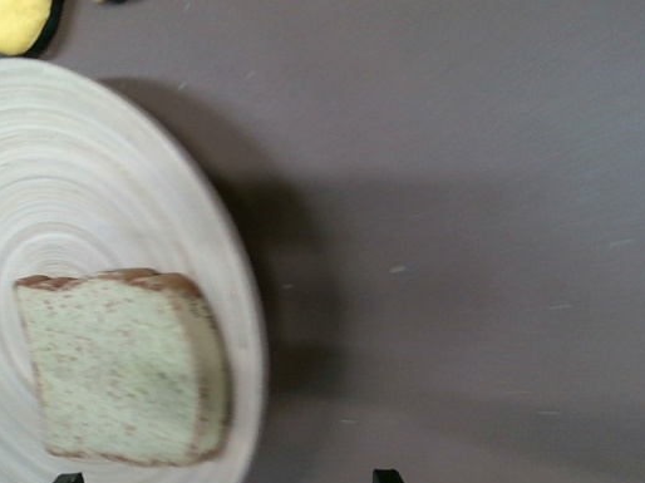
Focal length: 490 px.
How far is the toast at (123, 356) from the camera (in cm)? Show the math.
Actual size ≈ 11.2 cm
Edges: (116, 269), (132, 464)
Size in pixels = sqrt((132 - 116)^2 + (464 - 269)^2) = 196 px
Distance from the camera = focal length * actual size / size in pixels = 490 * 11.2 / 196 = 28.0 cm
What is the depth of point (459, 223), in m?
0.22
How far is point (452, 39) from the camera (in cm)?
20.2
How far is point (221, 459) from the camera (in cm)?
25.5
